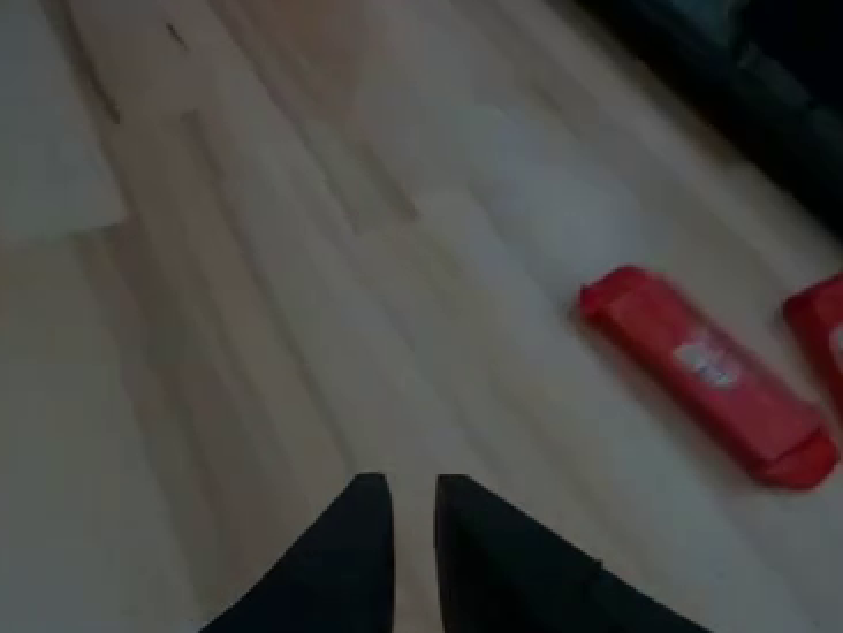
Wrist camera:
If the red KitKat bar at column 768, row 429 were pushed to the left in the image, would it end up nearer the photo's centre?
Yes.

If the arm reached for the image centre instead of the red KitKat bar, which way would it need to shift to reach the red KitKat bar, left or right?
Right.

